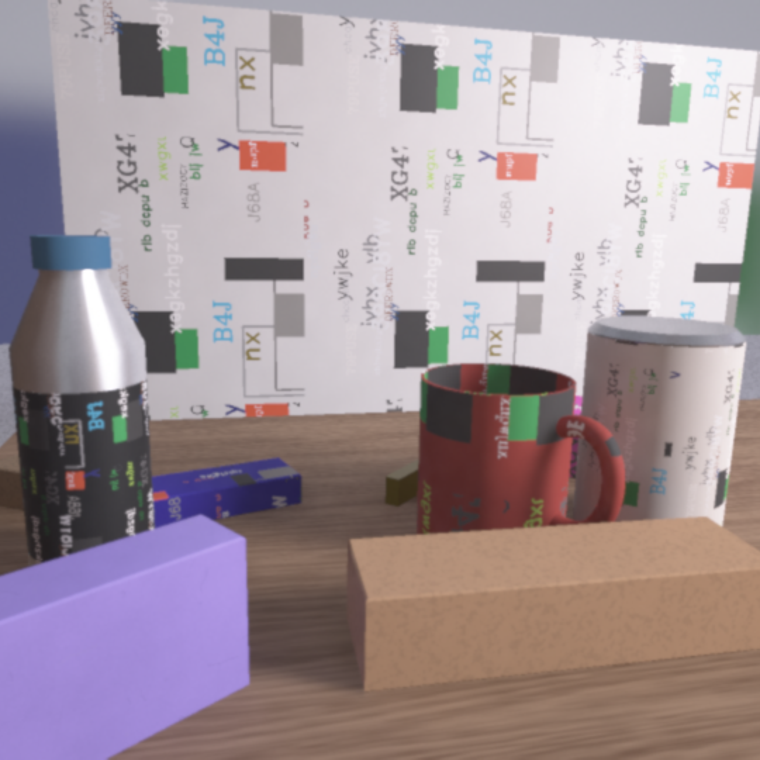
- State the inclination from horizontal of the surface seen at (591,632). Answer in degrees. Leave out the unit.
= 90
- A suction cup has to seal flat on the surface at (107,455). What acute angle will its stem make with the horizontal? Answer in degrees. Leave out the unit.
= 0
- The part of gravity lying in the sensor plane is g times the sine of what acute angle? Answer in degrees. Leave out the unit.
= 77
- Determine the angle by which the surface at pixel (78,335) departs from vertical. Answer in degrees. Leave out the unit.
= 24
